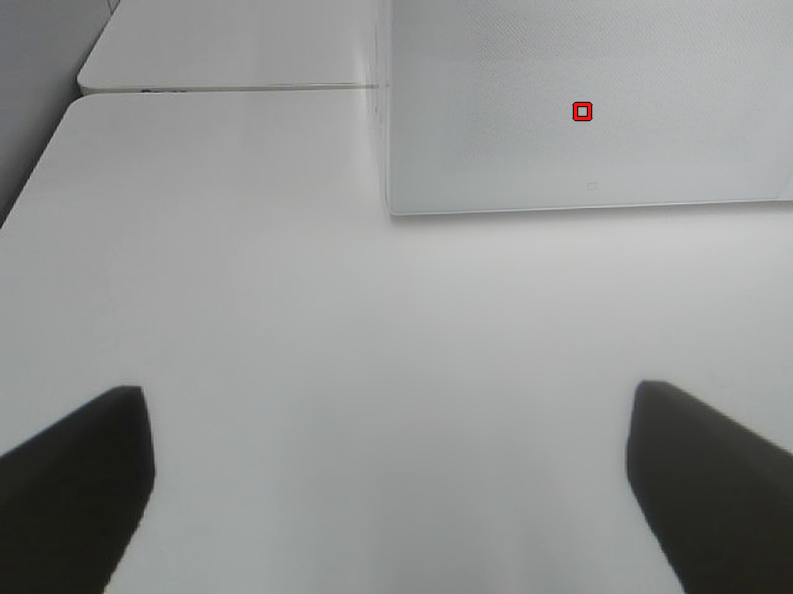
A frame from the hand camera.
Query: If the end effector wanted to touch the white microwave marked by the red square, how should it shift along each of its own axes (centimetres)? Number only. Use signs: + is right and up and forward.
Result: 14.1, 2.2, 35.1
